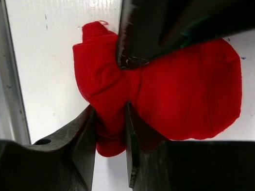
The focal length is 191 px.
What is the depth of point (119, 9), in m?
0.141
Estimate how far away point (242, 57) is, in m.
0.135
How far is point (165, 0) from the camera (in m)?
0.077
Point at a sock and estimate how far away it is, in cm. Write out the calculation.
Pixel: (187, 93)
Edges: (81, 93), (240, 63)
Apparent span = sqrt((240 - 81)^2 + (93 - 63)^2) = 162 px
True span ≈ 10.9 cm
Distance from the camera = focal length * true span / apparent span = 191 * 10.9 / 162 = 12.9 cm
